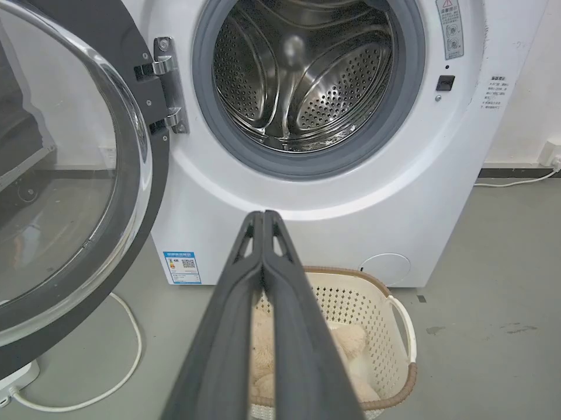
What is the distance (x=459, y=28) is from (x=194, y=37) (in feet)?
1.19

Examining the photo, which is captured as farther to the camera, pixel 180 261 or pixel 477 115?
pixel 180 261

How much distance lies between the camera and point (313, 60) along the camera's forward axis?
748mm

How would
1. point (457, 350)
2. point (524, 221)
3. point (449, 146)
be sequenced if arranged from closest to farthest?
point (449, 146), point (457, 350), point (524, 221)

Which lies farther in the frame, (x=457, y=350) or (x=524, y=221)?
(x=524, y=221)

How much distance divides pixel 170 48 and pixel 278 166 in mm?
247

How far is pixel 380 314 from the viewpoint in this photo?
537 mm

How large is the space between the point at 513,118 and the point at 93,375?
140.7 centimetres

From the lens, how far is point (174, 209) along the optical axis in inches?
21.26

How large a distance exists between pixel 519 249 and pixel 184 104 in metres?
0.95

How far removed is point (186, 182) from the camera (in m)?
0.50

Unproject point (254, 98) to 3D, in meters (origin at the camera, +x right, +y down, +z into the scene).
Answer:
(-0.074, -0.312, 0.787)

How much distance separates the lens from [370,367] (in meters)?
0.54

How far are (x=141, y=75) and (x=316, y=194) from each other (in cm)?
34.1

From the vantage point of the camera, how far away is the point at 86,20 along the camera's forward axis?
269 millimetres

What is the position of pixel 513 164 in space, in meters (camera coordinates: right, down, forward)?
(0.877, -0.170, 1.070)

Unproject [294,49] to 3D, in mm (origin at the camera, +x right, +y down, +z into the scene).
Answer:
(37, -418, 730)

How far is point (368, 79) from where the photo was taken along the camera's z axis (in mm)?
776

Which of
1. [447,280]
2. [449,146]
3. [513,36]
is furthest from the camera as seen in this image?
[447,280]

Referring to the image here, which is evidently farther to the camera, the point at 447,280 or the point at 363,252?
the point at 447,280

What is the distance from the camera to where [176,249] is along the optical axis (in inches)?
23.84

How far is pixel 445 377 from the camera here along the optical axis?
1.813ft

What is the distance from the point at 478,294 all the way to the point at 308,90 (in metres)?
0.68
